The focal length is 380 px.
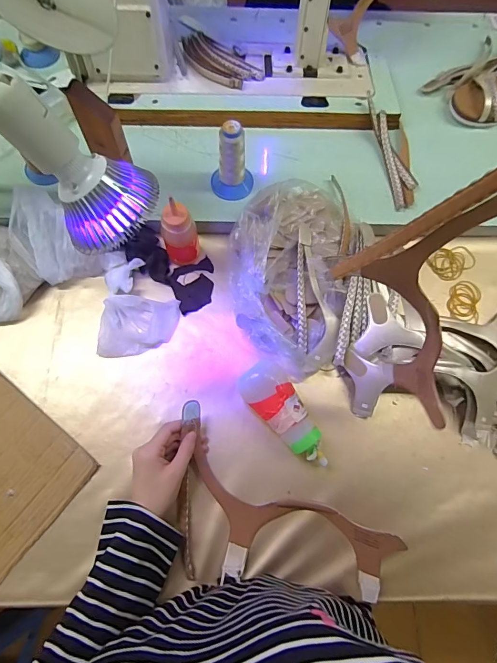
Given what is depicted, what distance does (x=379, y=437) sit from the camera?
52.4 centimetres

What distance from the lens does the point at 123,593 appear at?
40.8 centimetres

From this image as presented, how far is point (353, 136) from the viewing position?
65.4 centimetres

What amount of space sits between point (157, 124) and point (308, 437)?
1.879 ft

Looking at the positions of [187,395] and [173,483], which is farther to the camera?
[187,395]

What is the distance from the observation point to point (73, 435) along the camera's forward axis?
1.674ft

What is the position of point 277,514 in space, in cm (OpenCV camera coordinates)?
(3.6, 23.7, 48.7)

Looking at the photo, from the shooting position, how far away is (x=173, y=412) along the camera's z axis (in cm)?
53.0

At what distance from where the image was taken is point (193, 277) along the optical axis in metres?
0.591

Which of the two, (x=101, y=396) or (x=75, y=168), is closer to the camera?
(x=75, y=168)

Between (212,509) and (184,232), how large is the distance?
0.373 metres

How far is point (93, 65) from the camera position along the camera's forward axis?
0.628m

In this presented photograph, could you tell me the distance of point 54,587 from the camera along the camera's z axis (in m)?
0.457

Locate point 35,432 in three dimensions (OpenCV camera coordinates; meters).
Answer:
(-0.290, 0.138, 0.505)

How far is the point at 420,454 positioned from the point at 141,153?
64.0 cm

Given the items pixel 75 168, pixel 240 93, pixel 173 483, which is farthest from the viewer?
pixel 240 93

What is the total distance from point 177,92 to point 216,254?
0.311 metres

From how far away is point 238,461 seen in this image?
1.682 feet

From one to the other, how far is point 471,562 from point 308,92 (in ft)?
2.429

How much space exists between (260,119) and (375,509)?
0.629 metres

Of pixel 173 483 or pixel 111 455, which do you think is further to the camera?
pixel 111 455

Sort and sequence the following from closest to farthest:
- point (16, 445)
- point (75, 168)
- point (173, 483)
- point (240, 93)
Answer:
point (75, 168), point (173, 483), point (16, 445), point (240, 93)

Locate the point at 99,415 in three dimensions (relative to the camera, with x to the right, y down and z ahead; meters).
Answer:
(-0.208, 0.117, 0.522)
